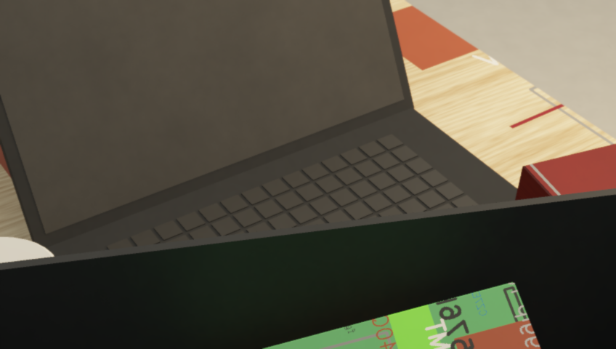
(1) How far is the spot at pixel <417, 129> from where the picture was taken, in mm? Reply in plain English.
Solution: Depth: 860 mm.
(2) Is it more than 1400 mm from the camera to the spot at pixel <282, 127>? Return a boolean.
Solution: false
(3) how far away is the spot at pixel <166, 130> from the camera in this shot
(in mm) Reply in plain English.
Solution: Maybe 768 mm.
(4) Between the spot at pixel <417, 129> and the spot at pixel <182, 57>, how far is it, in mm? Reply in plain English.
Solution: My estimate is 215 mm.
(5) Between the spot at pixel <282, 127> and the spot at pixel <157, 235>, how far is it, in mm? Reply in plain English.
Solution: It comes to 145 mm.
